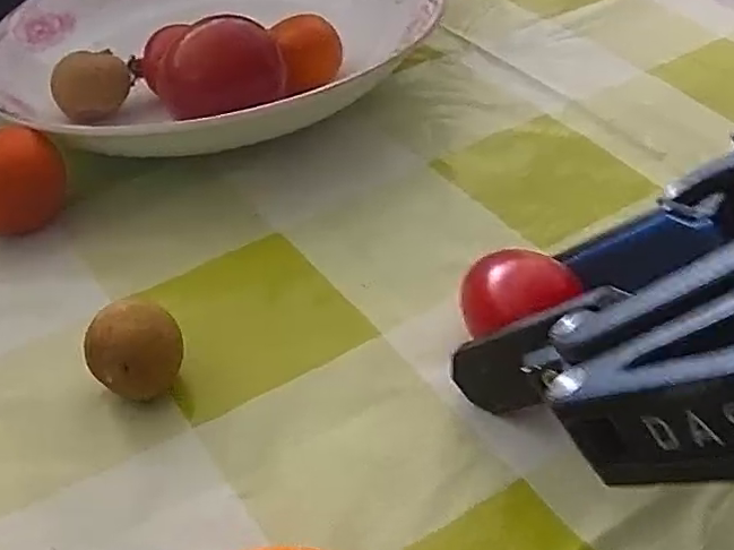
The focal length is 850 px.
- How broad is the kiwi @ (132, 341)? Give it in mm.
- 25 millimetres
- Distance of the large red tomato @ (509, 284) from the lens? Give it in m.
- 0.193 metres
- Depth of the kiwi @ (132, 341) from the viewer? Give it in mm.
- 203 millimetres
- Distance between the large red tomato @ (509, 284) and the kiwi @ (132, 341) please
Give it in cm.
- 9.1 centimetres
